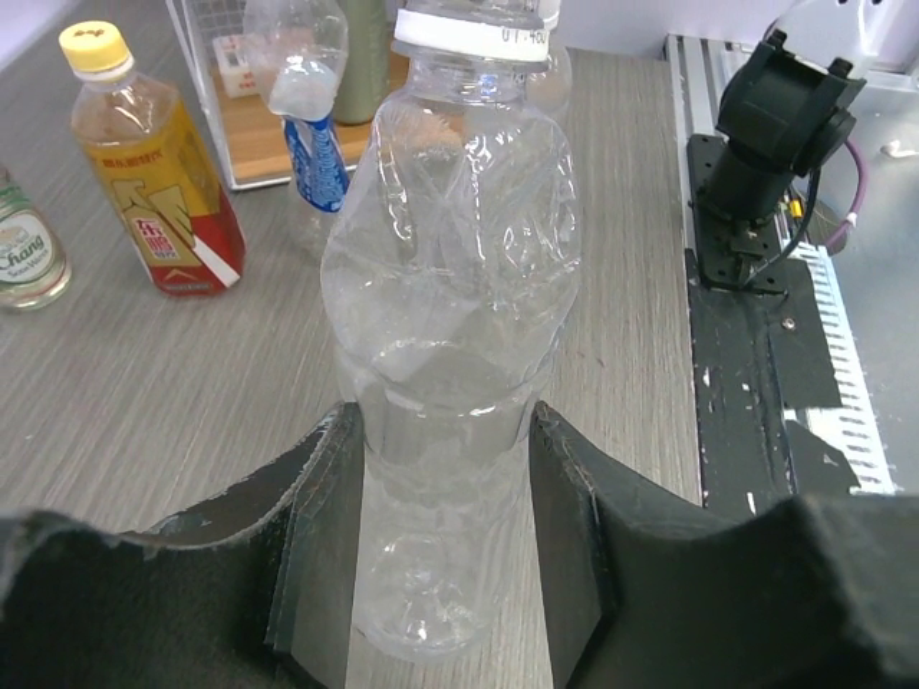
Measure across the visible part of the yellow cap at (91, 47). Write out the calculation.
True span: about 3.0 cm
Edges: (67, 60), (119, 33)
Apparent span = sqrt((119 - 67)^2 + (60 - 33)^2) = 59 px
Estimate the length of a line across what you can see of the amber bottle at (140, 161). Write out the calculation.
True span: about 6.6 cm
Edges: (101, 183), (197, 131)
Apparent span = sqrt((197 - 101)^2 + (183 - 131)^2) = 109 px
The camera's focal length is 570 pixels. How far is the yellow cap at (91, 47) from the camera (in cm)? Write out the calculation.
Distance = focal length * true span / apparent span = 570 * 3.0 / 59 = 29.0 cm
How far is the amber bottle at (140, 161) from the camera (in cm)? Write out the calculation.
Distance = focal length * true span / apparent span = 570 * 6.6 / 109 = 34.5 cm
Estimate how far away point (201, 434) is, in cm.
36.8
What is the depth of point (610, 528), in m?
0.07
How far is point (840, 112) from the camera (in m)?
0.39
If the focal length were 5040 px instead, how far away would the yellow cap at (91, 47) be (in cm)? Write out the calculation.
Distance = focal length * true span / apparent span = 5040 * 3.0 / 59 = 256.3 cm
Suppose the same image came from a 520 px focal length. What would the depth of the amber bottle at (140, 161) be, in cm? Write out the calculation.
Distance = focal length * true span / apparent span = 520 * 6.6 / 109 = 31.5 cm
